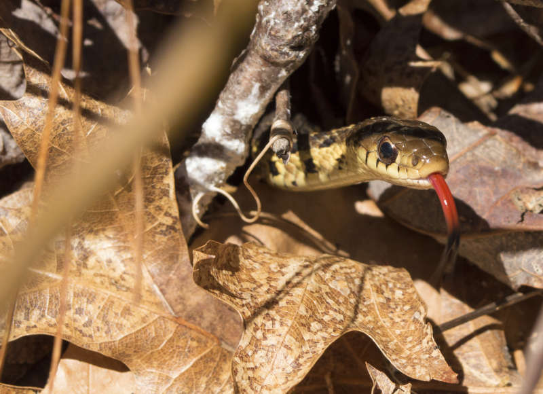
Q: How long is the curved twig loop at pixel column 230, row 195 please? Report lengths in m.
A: 0.024 meters.
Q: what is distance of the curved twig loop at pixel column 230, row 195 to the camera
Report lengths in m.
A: 0.148 meters.
